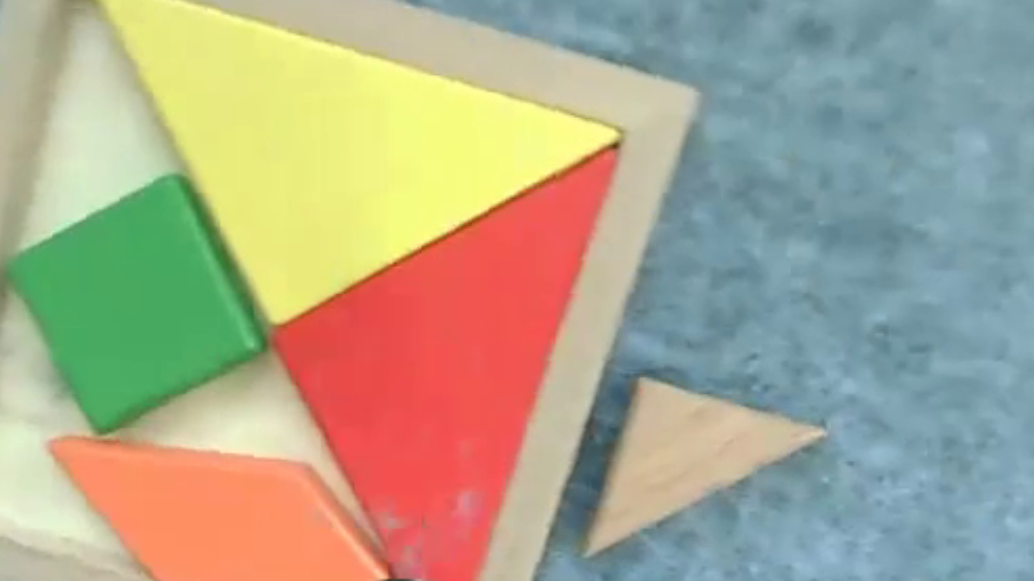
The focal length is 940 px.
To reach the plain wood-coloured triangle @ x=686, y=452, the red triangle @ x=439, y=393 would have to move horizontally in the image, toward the right.
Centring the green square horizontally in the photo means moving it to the right.
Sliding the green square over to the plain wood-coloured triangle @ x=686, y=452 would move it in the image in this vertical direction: down.
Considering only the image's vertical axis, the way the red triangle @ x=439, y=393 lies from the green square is down.
